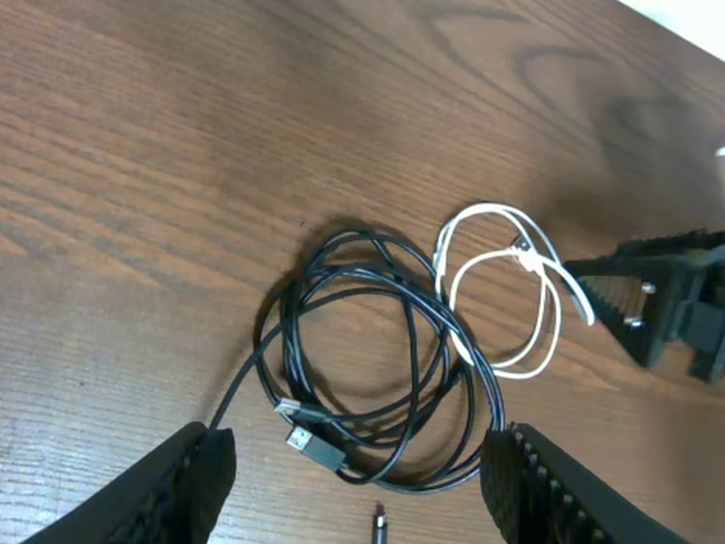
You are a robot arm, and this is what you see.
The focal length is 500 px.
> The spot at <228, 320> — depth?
317mm
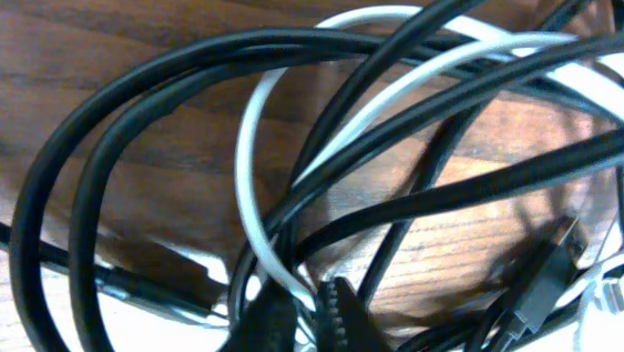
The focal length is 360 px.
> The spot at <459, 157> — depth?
100mm
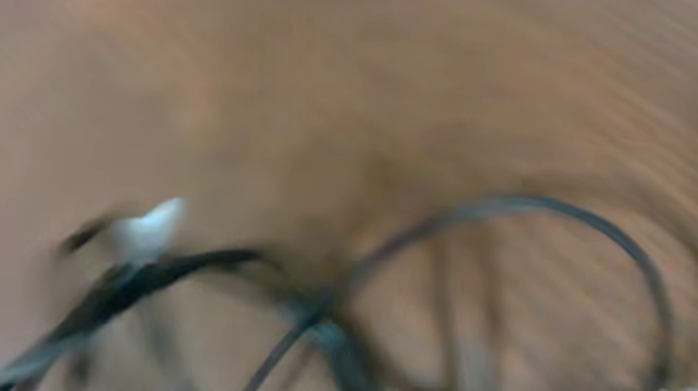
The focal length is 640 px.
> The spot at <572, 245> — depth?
244mm
